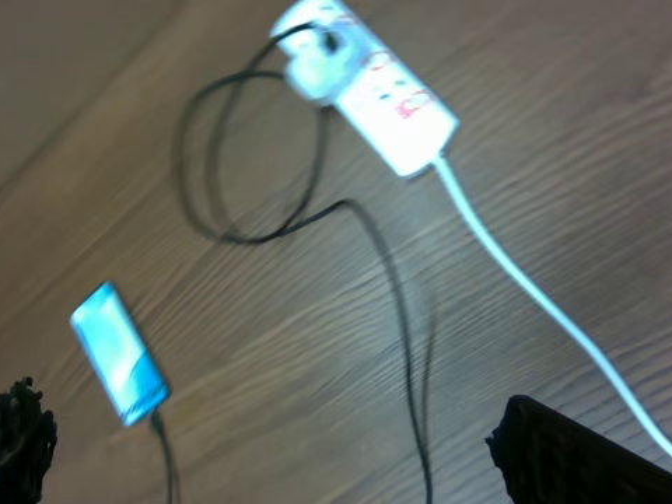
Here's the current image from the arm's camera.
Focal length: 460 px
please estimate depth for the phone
It's about 20.8 inches away.
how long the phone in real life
It measures roughly 6.2 inches.
